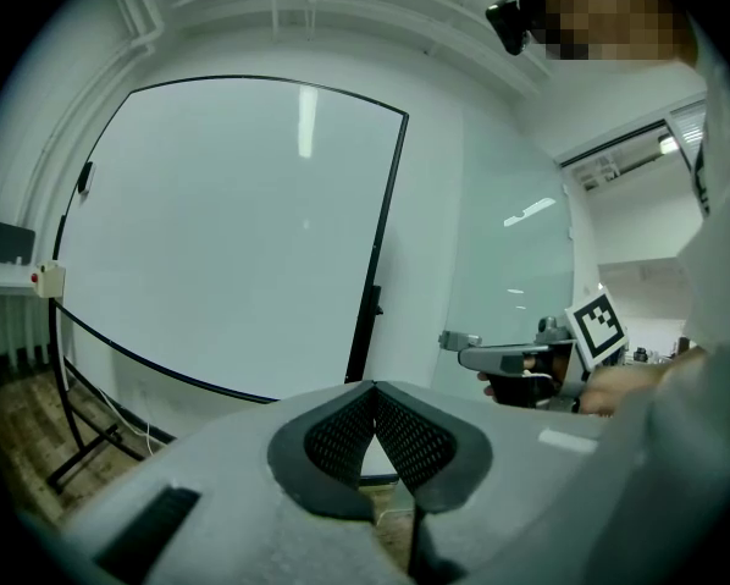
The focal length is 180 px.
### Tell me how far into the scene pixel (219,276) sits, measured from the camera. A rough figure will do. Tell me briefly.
The camera is 13 in from pixel (219,276).

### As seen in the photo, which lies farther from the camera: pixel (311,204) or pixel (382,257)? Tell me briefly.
Pixel (382,257) is further away.

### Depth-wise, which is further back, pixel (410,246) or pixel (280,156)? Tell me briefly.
Pixel (410,246) sits farther back.

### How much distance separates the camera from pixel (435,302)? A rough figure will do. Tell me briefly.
Roughly 34 in.

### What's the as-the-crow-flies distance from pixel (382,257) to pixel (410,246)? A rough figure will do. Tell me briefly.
About 6 in.

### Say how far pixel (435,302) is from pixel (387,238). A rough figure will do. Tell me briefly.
Somewhere around 15 in.

